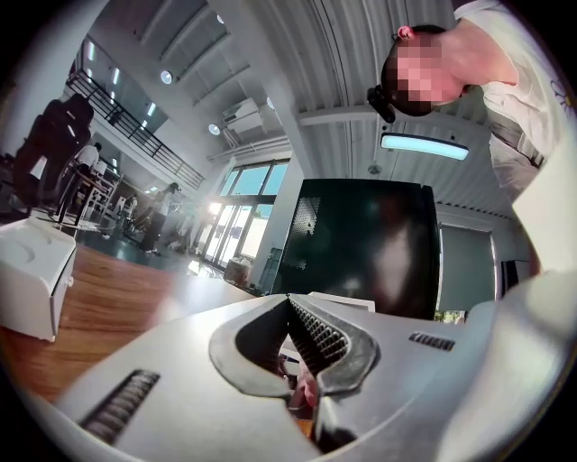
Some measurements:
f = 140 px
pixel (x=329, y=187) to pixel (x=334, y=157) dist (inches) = 88
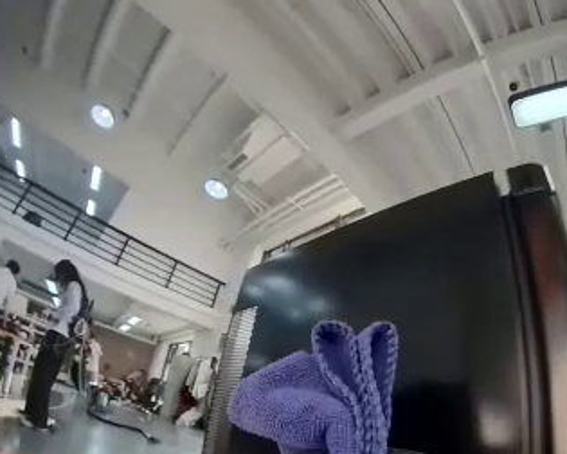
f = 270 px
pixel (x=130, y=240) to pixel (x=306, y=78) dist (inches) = 237
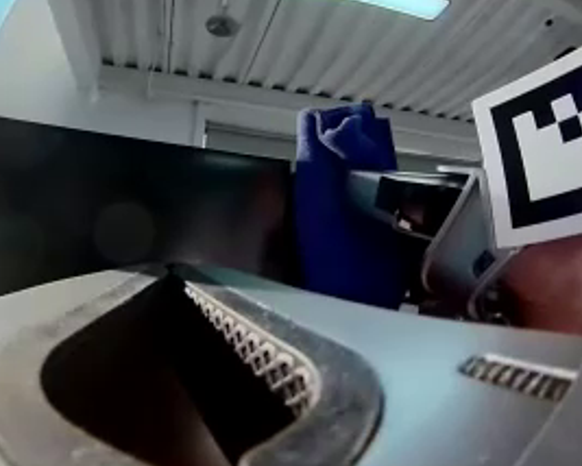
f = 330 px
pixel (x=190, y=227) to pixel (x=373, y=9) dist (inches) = 99
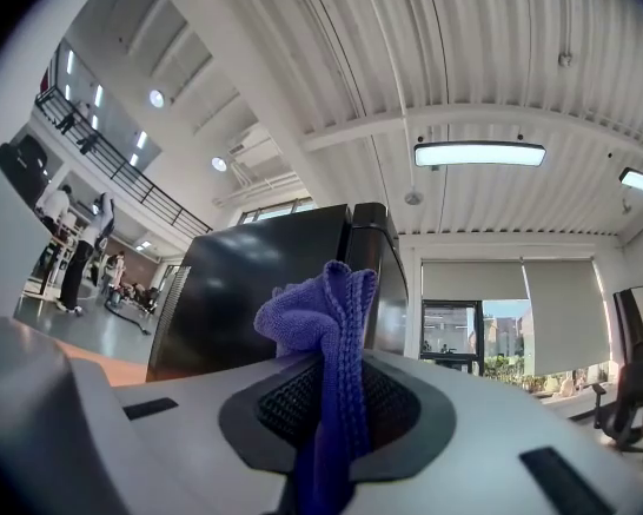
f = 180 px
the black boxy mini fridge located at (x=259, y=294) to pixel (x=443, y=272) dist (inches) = 122
